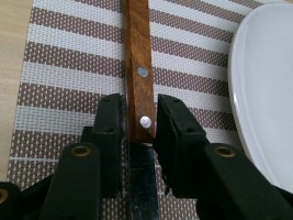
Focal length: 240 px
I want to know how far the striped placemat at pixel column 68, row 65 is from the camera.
11.7 centimeters
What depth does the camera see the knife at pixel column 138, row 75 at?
10.6 centimeters
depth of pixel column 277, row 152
15.5 centimeters
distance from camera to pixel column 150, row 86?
10.6 centimeters
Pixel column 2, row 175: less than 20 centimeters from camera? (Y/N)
Y
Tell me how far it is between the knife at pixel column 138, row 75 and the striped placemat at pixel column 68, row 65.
3.8 centimeters
